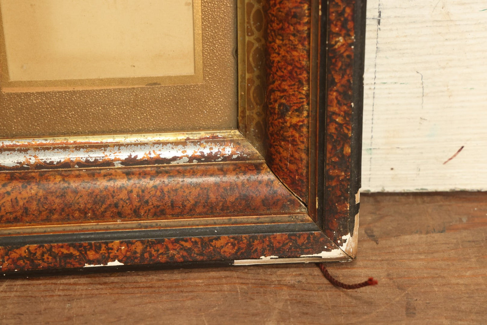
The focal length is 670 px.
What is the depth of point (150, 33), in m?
0.390
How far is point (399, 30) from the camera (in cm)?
46.1
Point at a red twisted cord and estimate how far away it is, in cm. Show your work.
Location: (341, 283)
Opposite edges: (316, 265), (374, 285)
Size in the image = sqrt((374 - 316)^2 + (285 - 265)^2) = 61 px
Real size ≈ 3.4 cm
Distance from the camera = focal length * real size / size in the image = 670 * 3.4 / 61 = 37.3 cm
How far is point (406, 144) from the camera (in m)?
0.488
